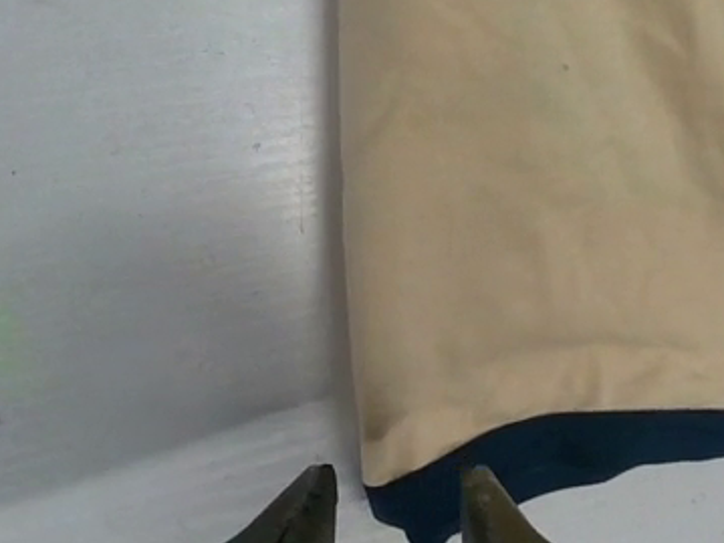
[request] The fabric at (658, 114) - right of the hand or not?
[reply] Yep.
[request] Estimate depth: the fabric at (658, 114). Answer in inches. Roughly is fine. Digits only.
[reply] 6
